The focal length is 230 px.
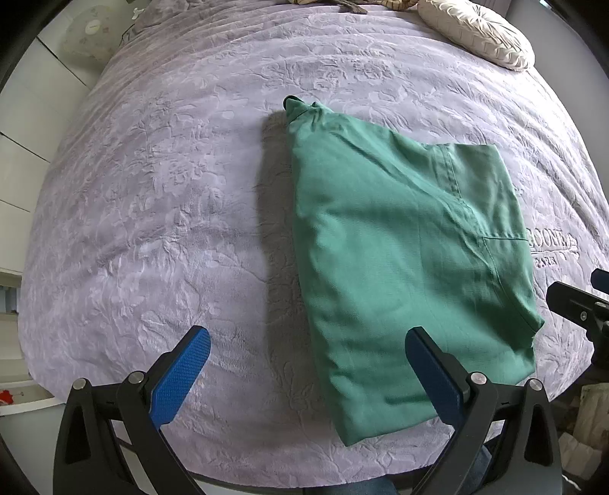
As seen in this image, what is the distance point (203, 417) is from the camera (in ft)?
0.689

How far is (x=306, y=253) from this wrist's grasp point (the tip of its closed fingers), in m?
0.079

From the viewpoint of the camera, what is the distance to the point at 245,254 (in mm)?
250

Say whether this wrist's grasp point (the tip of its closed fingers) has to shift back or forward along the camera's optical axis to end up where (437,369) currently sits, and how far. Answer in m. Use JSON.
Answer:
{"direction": "back", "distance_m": 0.057}

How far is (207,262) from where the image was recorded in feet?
0.825

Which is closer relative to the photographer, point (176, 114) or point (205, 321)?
point (205, 321)

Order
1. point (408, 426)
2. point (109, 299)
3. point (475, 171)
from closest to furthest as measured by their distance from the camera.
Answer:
point (408, 426), point (475, 171), point (109, 299)

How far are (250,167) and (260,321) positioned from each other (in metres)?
0.184

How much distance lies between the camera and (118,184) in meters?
0.291

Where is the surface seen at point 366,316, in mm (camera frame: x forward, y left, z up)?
(175, -48, -45)

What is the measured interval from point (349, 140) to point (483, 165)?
6.18 inches

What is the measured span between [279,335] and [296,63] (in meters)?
0.432

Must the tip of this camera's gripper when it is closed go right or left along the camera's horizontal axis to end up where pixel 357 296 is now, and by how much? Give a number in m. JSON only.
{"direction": "right", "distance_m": 0.042}

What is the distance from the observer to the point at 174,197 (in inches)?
10.81

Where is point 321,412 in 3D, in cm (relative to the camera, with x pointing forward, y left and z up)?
(20.7, -1.8, -15.8)

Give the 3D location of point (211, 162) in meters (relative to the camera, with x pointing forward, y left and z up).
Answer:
(0.280, 0.125, 0.130)

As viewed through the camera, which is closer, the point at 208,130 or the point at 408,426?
the point at 408,426

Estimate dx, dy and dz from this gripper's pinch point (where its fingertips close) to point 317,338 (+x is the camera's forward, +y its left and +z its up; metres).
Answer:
(0.049, -0.010, -0.028)

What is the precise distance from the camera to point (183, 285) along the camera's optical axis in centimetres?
24.6

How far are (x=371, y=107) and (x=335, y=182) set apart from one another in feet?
0.566

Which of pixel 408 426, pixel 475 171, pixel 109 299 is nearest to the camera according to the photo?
pixel 408 426

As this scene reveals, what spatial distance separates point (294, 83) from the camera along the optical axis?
0.301 m

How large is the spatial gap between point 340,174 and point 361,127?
73 millimetres

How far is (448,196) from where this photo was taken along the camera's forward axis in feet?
0.652

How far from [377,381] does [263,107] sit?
0.368 metres

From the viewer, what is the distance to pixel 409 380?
0.526 feet
